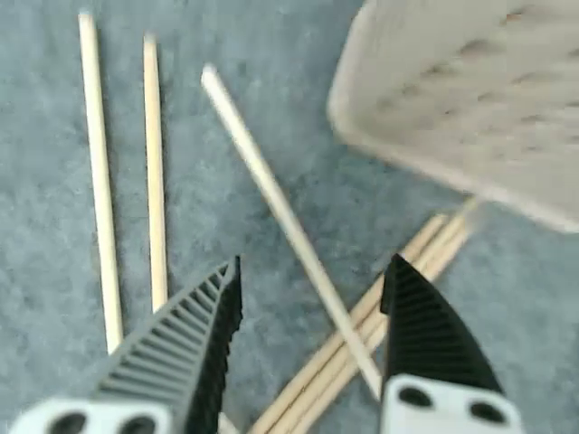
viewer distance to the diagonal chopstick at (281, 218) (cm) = 17.8
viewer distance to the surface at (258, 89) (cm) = 18.0
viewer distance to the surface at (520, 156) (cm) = 14.1
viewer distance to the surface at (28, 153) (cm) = 15.9
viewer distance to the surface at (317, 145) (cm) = 18.4
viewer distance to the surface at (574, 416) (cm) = 20.3
